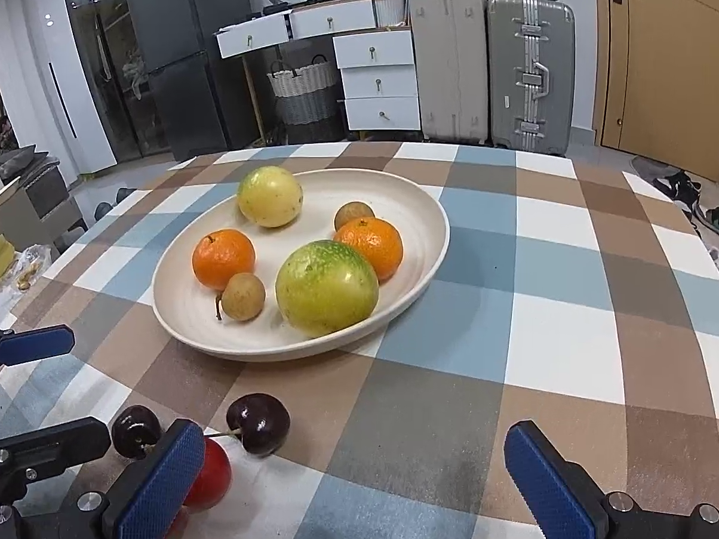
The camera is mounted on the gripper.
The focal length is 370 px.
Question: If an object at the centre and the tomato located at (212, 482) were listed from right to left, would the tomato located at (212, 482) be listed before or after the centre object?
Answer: after

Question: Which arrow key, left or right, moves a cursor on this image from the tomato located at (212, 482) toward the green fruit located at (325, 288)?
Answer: right

